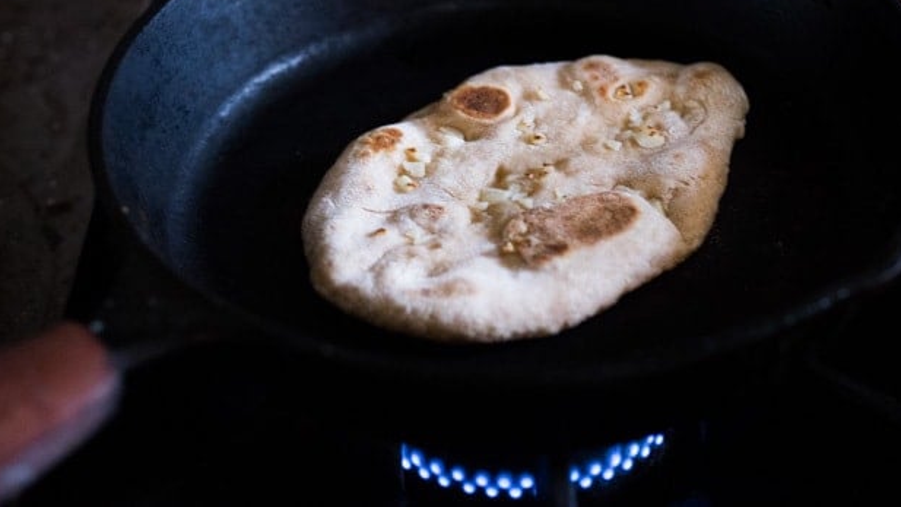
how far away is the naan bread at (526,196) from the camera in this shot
about 57.7 cm
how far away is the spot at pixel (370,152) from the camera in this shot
about 59.6 cm
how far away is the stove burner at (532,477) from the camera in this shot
about 54.9 cm
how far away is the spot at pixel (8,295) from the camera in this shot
about 60.8 cm
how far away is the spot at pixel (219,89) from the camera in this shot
about 65.3 cm
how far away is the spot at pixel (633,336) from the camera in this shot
about 54.2 cm
